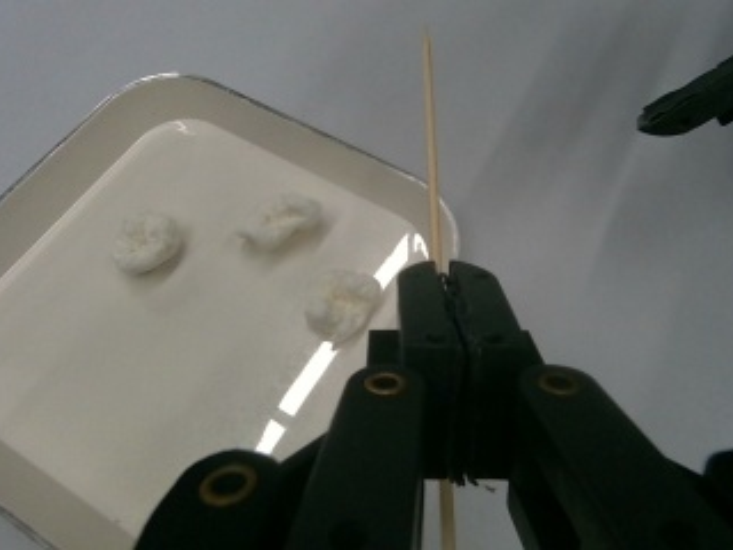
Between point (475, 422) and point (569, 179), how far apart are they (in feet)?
0.482

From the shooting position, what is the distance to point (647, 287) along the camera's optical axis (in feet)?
0.572

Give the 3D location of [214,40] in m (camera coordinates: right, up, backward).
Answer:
(-0.071, 0.110, -0.234)

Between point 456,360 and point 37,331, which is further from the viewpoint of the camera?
point 37,331

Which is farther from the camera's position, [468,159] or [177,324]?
[468,159]

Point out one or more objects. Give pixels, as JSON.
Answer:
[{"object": "thin wooden skewer", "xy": [434, 147]}]

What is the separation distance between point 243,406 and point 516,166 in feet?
0.451

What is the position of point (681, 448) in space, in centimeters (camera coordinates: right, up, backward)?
(10.0, -5.5, -15.1)

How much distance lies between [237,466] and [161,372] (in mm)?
119

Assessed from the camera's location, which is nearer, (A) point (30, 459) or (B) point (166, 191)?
(A) point (30, 459)

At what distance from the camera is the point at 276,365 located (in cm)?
16.6

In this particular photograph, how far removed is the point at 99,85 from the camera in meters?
0.224

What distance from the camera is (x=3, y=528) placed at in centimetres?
15.1

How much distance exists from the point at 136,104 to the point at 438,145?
0.400 feet

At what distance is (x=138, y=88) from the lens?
0.647ft

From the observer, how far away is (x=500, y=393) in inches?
3.02

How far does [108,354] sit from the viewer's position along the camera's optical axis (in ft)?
0.557

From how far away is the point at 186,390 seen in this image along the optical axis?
164mm
